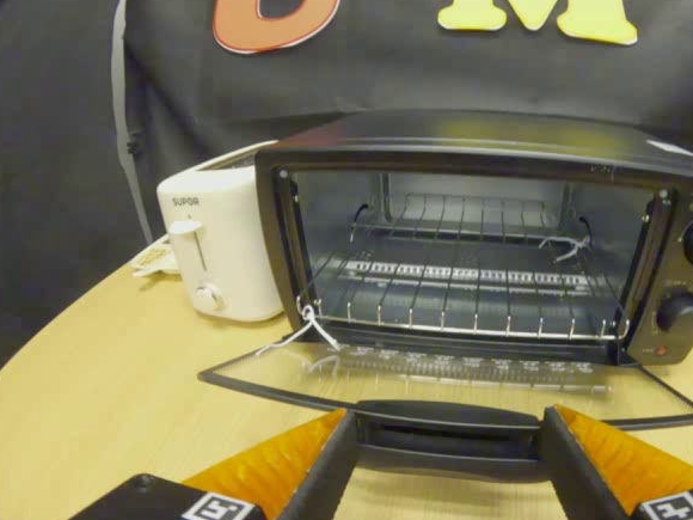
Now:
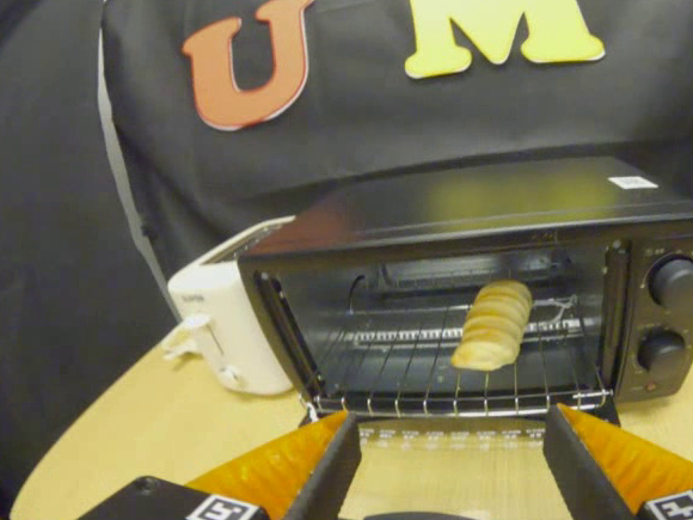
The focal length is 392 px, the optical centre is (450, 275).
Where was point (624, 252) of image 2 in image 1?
[668, 203]
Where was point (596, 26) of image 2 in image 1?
[634, 15]
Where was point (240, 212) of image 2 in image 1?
[235, 134]
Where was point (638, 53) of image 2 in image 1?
[669, 46]
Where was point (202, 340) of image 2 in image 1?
[184, 251]
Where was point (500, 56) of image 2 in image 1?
[534, 23]
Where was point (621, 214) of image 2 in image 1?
[667, 166]
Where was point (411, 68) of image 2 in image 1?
[444, 19]
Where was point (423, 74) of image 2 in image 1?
[455, 26]
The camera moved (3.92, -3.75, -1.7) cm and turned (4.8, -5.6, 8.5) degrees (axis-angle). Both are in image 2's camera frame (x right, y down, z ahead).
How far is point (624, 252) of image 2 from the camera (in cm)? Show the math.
Same point in image 1: (668, 203)
Lens distortion: too large to triangulate
Depth by eye ≈ 21.3 cm
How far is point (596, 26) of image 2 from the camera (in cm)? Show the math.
Same point in image 1: (634, 15)
Lens distortion: too large to triangulate
Depth by eye ≈ 50.1 cm
